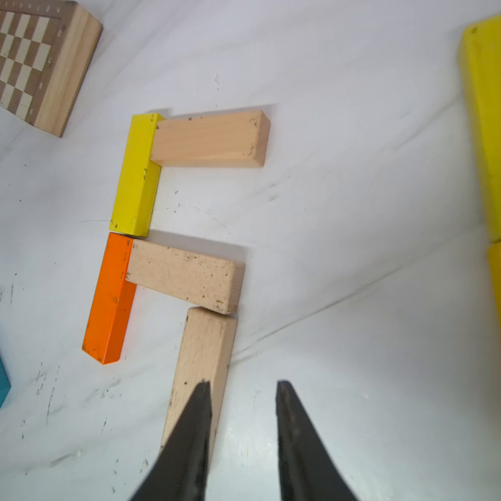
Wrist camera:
the upright beige plank located at 205,347 left/right of gripper ... left
fingertips to the upright beige plank located at 205,347 along approach axis ... 0.057 m
